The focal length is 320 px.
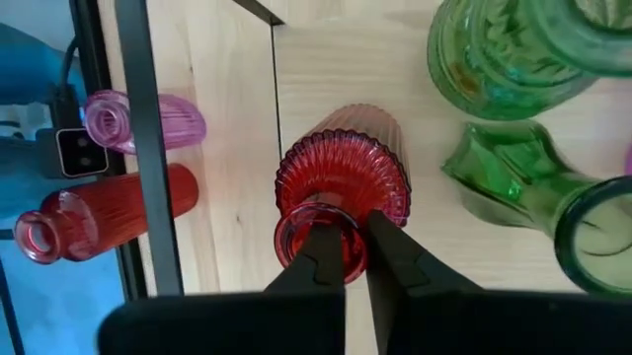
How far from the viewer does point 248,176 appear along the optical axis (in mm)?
298

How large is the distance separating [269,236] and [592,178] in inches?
9.87

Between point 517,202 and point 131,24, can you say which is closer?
point 131,24

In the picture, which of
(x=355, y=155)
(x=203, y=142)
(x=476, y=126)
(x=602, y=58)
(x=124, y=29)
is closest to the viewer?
(x=602, y=58)

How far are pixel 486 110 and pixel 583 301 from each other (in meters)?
0.131

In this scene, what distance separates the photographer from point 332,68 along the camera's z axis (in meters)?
0.218

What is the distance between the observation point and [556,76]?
0.112m

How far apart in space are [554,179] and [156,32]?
12.69 inches

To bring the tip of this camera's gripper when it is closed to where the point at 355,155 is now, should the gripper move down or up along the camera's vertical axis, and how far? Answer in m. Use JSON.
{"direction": "up", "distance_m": 0.027}

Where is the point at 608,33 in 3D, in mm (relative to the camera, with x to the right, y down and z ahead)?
(70, -34, 75)

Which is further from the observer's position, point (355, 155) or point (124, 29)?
point (355, 155)

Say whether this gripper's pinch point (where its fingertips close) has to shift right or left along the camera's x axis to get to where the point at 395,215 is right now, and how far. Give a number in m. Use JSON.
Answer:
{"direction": "right", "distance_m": 0.022}

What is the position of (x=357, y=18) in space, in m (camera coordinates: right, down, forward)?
(0.028, -0.103, 0.208)

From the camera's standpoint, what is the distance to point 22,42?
32.7 cm

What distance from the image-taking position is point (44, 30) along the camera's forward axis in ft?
1.039

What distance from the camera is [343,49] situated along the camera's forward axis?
0.701 feet

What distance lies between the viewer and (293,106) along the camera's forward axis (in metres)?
0.229

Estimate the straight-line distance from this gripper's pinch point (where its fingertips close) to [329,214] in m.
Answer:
0.012

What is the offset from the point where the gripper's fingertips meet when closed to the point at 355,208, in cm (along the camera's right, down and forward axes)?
(0.4, -0.7, 0.1)

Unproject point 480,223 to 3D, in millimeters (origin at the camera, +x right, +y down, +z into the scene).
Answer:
(112, 32, 216)

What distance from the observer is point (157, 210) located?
0.360 feet

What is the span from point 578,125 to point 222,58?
26.7 cm

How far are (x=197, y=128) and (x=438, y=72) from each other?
213 millimetres

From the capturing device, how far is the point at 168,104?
0.270m

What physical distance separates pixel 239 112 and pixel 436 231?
0.192 metres

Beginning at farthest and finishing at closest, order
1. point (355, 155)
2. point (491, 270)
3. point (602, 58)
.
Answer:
point (491, 270) > point (355, 155) > point (602, 58)
